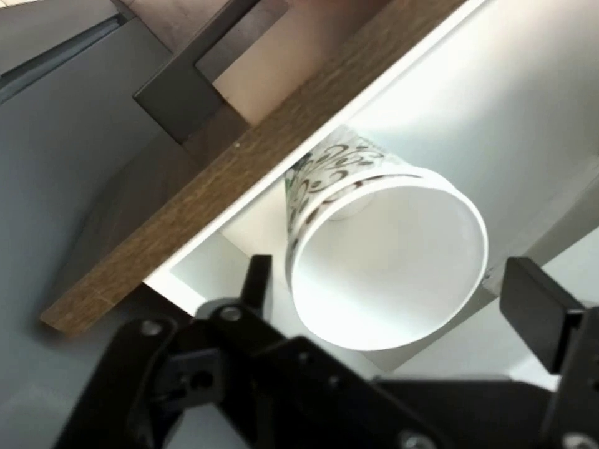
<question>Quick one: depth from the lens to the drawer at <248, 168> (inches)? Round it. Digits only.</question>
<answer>7</answer>
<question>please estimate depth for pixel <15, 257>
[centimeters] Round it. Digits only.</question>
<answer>24</answer>
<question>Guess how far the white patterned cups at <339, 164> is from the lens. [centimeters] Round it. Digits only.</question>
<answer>21</answer>
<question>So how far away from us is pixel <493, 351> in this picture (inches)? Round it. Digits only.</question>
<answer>9</answer>
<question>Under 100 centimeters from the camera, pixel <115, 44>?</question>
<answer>yes</answer>
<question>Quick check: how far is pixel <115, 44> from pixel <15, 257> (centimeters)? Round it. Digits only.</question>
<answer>50</answer>
